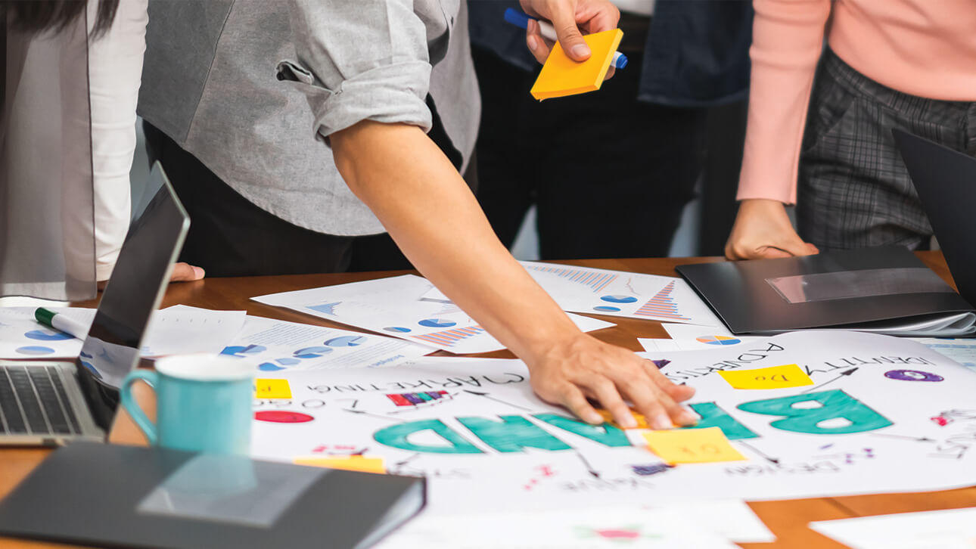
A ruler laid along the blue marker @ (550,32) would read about fifteen centimetres.
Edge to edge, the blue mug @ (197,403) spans ten centimetres.
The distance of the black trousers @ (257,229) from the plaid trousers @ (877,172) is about eighty-one centimetres.
